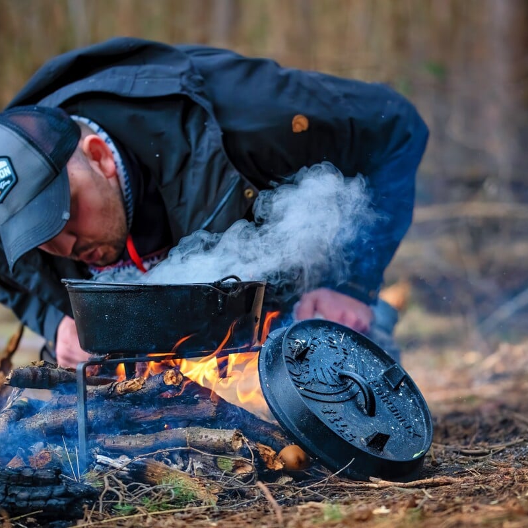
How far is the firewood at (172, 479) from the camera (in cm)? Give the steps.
Edges: (125, 466), (217, 496)
Real size ≈ 35.6 cm
Apparent size = sqrt((217 - 125)^2 + (496 - 466)^2) = 97 px
Focal length ≈ 750 px
Depth = focal length * real size / apparent size = 750 * 35.6 / 97 = 275.3 cm
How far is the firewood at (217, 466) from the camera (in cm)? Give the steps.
Edges: (187, 462), (256, 472)
Real size ≈ 27.0 cm
Apparent size = sqrt((256 - 187)^2 + (472 - 462)^2) = 70 px
Depth = focal length * real size / apparent size = 750 * 27.0 / 70 = 289.3 cm
